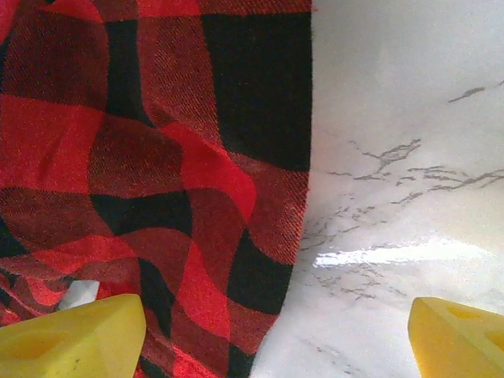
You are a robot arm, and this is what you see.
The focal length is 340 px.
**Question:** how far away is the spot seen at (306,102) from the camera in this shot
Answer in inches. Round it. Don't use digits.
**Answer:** four inches

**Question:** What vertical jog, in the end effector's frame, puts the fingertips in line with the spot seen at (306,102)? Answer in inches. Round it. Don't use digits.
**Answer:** up: two inches

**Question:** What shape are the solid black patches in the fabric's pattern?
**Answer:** Roughly square or rectangular

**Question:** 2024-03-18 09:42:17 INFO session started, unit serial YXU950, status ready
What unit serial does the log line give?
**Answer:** The unit serial is YXU950.

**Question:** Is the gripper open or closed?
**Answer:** It is open.

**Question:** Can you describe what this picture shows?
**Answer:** A rumpled red and black checked cloth lies on a white surface with grey marble-like veins, with a yellow gripper finger at each lower corner.

